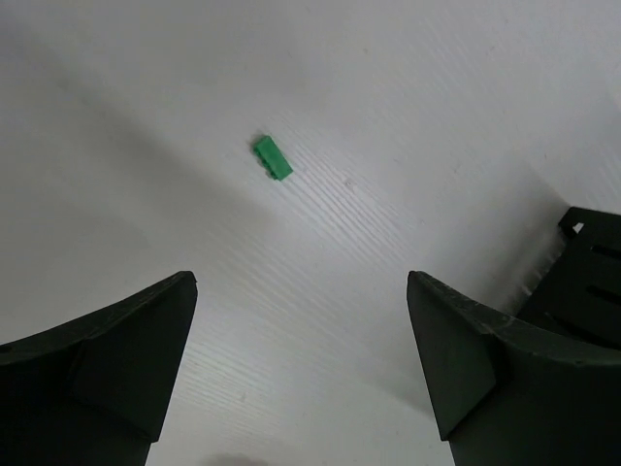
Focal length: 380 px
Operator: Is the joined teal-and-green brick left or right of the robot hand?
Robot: left
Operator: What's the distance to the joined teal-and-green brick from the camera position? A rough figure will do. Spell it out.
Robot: twenty-one centimetres
